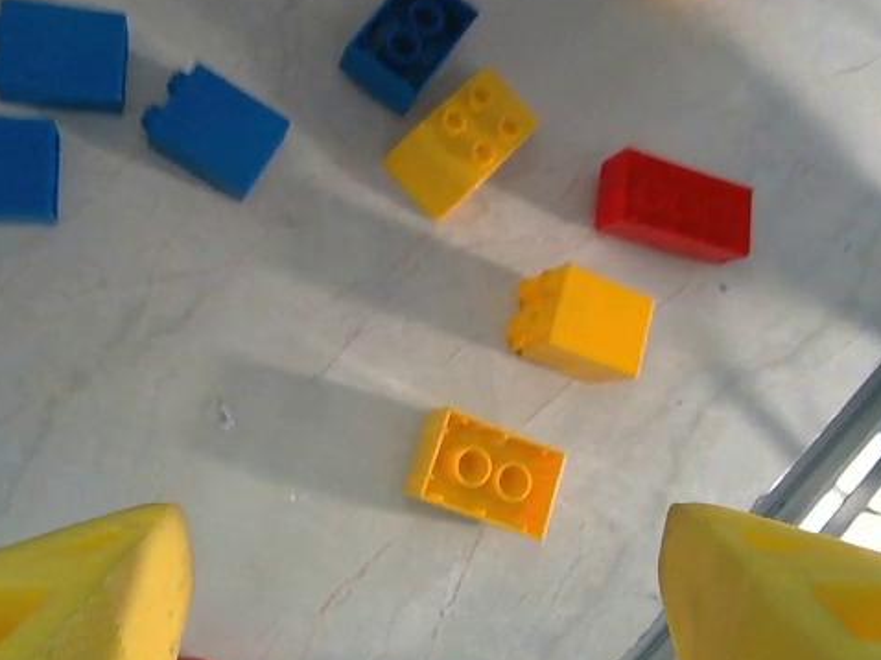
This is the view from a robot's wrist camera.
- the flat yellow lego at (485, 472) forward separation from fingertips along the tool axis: 12.4 cm.
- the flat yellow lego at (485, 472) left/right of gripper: Right.
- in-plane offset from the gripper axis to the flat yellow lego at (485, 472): Right by 2.2 cm; down by 9.9 cm.
